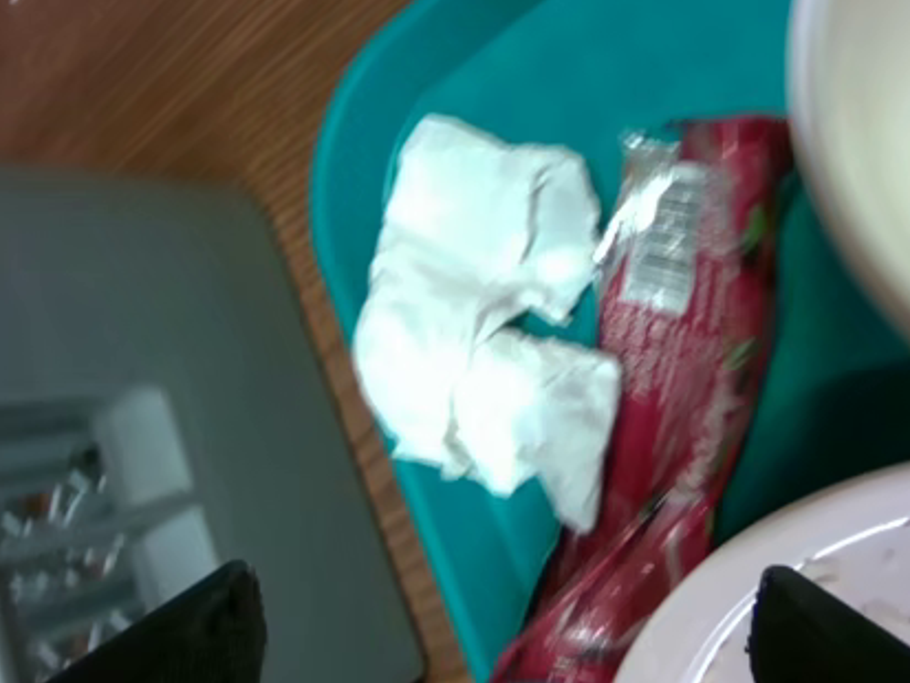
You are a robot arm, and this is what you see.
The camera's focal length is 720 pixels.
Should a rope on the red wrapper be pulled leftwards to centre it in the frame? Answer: Yes.
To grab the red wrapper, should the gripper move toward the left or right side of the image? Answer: Right.
